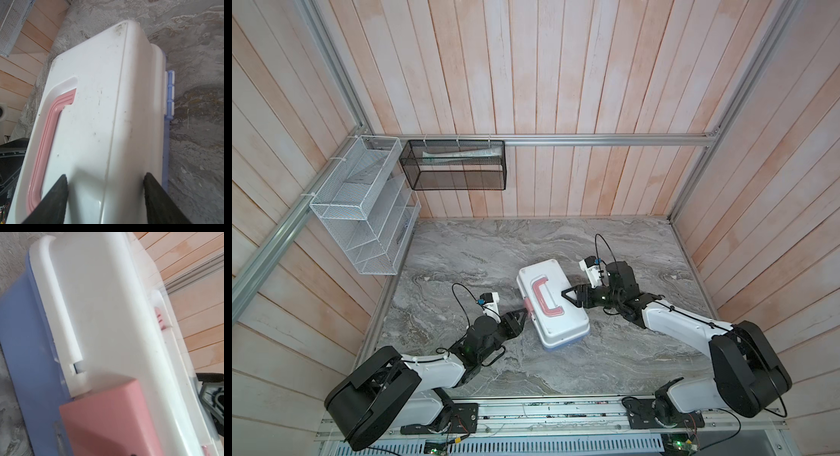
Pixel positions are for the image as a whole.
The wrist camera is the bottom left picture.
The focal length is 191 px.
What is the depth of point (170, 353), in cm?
15.3
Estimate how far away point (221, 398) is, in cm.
18.6
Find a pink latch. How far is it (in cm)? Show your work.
Pixel: (110, 424)
Opposite edges: (74, 453), (153, 427)
Apparent size = sqrt((153 - 74)^2 + (453 - 427)^2) = 83 px
Actual size ≈ 4.5 cm
Distance from the camera = focal length * actual size / apparent size = 191 * 4.5 / 83 = 10.4 cm
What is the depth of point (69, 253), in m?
0.122
